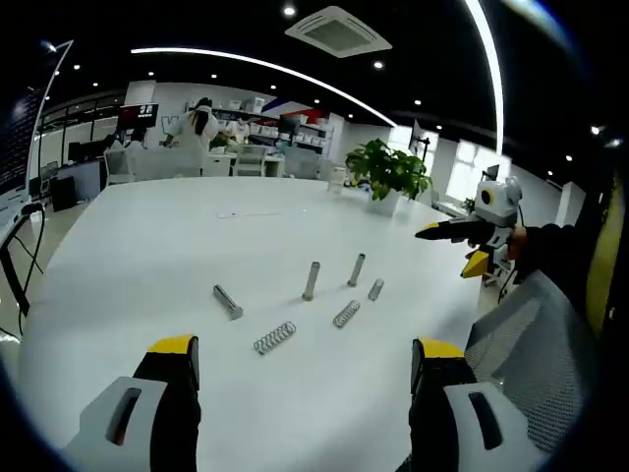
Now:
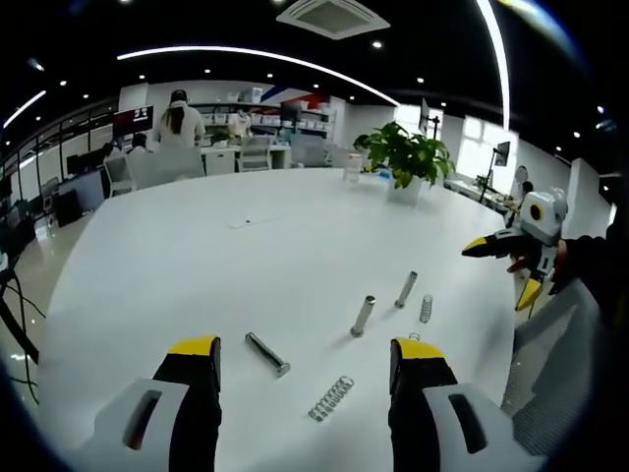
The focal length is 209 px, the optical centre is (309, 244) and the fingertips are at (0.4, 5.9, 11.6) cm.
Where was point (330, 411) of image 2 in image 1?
[272, 348]
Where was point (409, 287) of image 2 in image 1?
[359, 267]
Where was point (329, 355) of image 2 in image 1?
[281, 309]
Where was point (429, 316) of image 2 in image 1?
[377, 295]
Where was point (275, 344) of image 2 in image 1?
[234, 295]
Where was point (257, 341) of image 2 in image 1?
[221, 290]
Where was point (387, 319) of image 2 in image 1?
[338, 292]
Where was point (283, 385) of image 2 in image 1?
[236, 325]
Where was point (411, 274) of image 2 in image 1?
[360, 256]
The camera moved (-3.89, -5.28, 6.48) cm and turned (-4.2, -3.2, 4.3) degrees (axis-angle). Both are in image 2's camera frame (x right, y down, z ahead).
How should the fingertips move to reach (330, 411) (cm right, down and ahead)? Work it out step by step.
Match in image 1: (272, 348)
Lens distortion: too large to triangulate
Depth by eye ≈ 14.5 cm
Right of the camera ≈ 1.9 cm
Down from the camera ≈ 15.3 cm
Offset = (right, down, depth) − fingertips = (1.9, 15.3, 14.5) − (0.4, 5.9, 11.6) = (1.5, 9.4, 2.9) cm
Between the fingers? no
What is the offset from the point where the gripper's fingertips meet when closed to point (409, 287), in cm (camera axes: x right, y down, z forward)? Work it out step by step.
Match in image 1: (359, 267)
Lens distortion: too large to triangulate
Depth by eye ≈ 25.6 cm
Right of the camera ≈ 13.5 cm
Down from the camera ≈ 5.9 cm
Offset = (right, down, depth) − fingertips = (13.5, 5.9, 25.6) − (0.4, 5.9, 11.6) = (13.1, 0.0, 14.0) cm
Between the fingers? no
